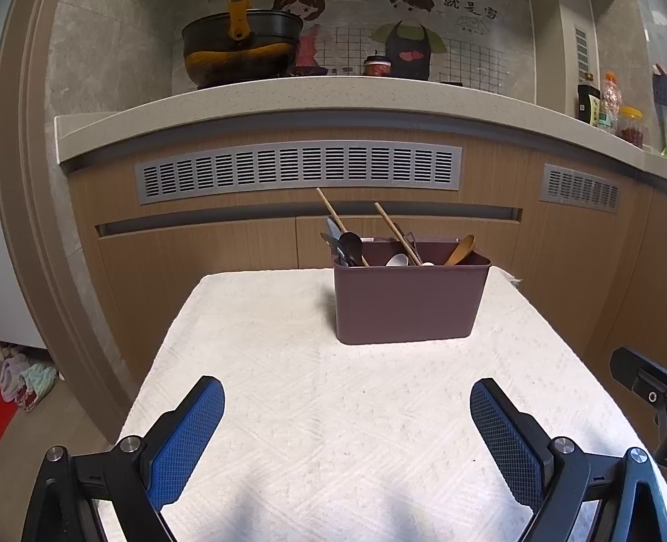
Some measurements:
> What's the 3D distance the wooden spoon near (462,249) to pixel (523,123)? Measure in centimeters. Roughly is fine. Number only.
30
> The wooden spoon near (462,249) or the black pot near (240,51): which one is nearer the camera?
wooden spoon
> For this image, determine the depth of the stone counter near (345,96). Measure in centimeters. Roughly is fine. Number only.
42
> Range to pixel (523,123)? Measure in centimeters. Roughly is fine. Number only.
43
> How far would I have to move to get from pixel (320,358) to the stone counter near (345,96) in a straight line? Measure in centimeters. Roughly is fine. Number only.
38
> How far from the maroon utensil holder near (407,301) is the black spoon near (351,246)? Measure in centimeters. Roughly is fine. Number only.
10
> At what distance from the camera does the black spoon near (351,246) appear? Measure in centimeters. Roughly is fine. Number only.
38
